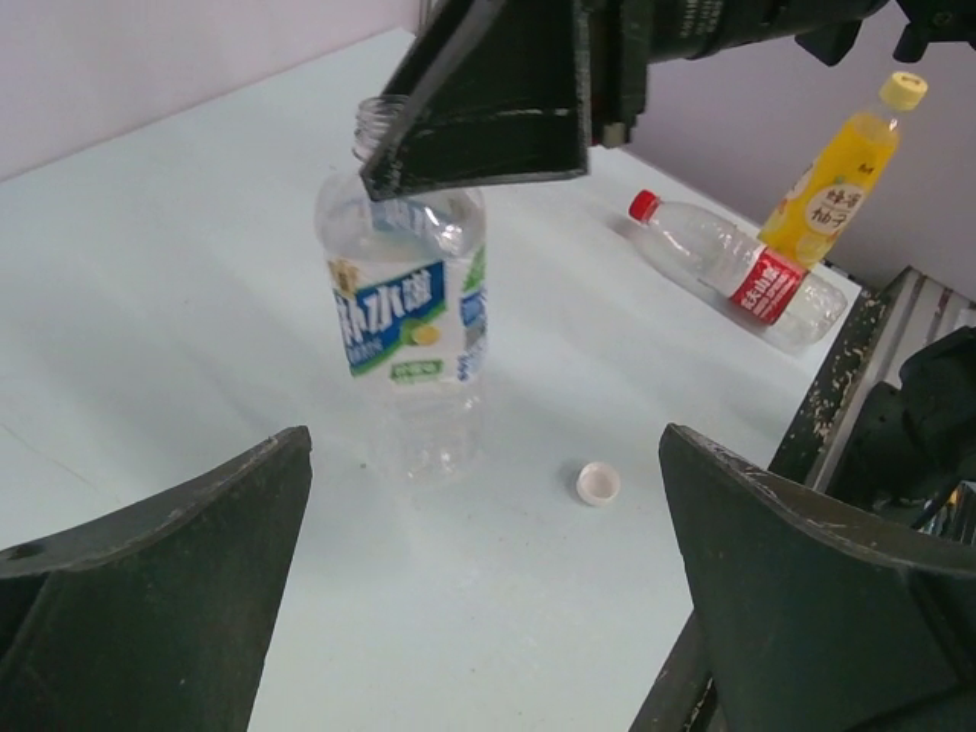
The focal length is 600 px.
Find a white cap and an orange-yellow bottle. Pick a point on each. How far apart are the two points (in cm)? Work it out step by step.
White cap: pixel (598, 484), depth ≈ 46.0 cm
Orange-yellow bottle: pixel (828, 194), depth ≈ 54.3 cm
Offset in the image plane ≈ 33.7 cm
Depth offset = 54.3 - 46.0 = 8.3 cm
Total distance = sqrt(offset in the image plane^2 + depth offset^2) = sqrt(33.7^2 + 8.3^2) = 34.7 cm
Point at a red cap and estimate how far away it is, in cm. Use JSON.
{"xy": [645, 205], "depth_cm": 62.3}
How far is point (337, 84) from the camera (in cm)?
73.6
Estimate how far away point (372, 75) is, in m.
0.760
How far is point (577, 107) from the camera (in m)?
0.211
